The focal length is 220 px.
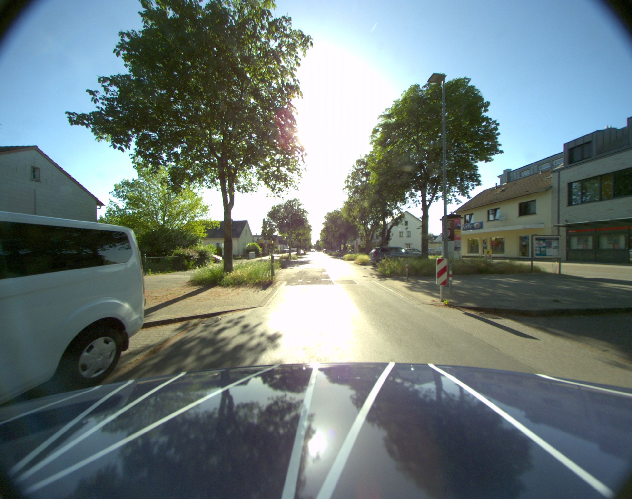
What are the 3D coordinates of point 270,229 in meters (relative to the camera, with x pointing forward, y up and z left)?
(37.87, 3.79, 8.04)

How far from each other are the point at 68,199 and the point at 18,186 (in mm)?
2916

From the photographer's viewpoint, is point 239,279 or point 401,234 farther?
point 401,234

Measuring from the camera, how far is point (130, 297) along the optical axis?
3.23 meters

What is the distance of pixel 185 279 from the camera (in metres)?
12.2

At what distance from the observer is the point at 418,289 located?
9.04 meters

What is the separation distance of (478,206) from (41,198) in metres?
39.3

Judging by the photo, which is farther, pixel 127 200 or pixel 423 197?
pixel 127 200

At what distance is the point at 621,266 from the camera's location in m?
13.9

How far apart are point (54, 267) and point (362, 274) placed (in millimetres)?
14248

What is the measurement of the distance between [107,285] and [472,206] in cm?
3349

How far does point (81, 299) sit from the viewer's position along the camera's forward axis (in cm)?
254

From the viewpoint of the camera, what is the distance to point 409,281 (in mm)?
11112

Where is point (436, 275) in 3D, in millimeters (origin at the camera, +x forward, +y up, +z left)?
(6265, -667, -3366)

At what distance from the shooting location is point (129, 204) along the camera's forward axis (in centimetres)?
1853

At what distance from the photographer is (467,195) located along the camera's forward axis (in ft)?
43.8

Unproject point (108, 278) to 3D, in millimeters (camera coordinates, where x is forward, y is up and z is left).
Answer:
(2904, -352, 2734)

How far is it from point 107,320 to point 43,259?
98 cm

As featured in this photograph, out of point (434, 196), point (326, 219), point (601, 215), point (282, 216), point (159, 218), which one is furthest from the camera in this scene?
point (326, 219)

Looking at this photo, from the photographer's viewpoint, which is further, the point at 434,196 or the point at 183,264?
the point at 183,264

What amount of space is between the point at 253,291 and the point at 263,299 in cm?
141

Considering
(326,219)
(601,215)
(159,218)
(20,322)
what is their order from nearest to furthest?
(20,322), (601,215), (159,218), (326,219)

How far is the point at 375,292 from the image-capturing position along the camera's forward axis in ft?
28.8
